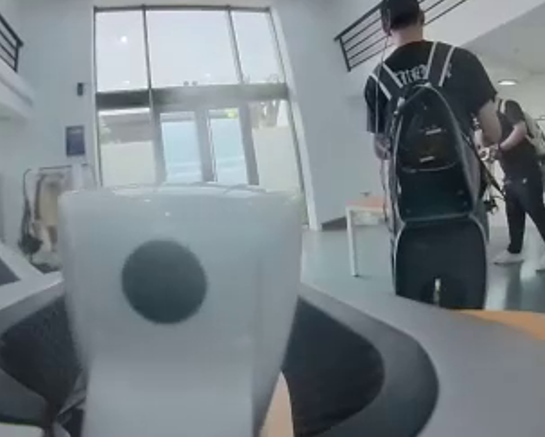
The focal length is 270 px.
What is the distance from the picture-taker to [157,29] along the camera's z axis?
4525 mm

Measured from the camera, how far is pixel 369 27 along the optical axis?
535.8cm

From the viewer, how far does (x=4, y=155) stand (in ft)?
10.730

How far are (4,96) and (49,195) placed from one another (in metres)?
1.855

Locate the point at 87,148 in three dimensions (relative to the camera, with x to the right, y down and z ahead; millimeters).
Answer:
(-3325, -1134, 4038)

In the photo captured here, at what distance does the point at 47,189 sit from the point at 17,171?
0.810 meters

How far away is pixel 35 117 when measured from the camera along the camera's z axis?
11.288ft

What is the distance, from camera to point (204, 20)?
4.989 m

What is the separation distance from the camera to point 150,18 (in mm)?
4397

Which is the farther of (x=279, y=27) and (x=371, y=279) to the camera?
(x=279, y=27)

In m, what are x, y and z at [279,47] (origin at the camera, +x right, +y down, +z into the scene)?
(0.379, -4.034, 5.803)

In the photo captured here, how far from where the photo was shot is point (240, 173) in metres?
5.866

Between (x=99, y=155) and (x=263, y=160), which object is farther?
(x=263, y=160)

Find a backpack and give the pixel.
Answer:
[443,146]

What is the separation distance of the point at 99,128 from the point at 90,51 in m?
1.642

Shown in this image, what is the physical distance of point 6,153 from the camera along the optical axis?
3282 mm

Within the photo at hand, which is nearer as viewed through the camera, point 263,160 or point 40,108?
point 40,108

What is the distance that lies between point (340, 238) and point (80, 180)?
498.5 centimetres
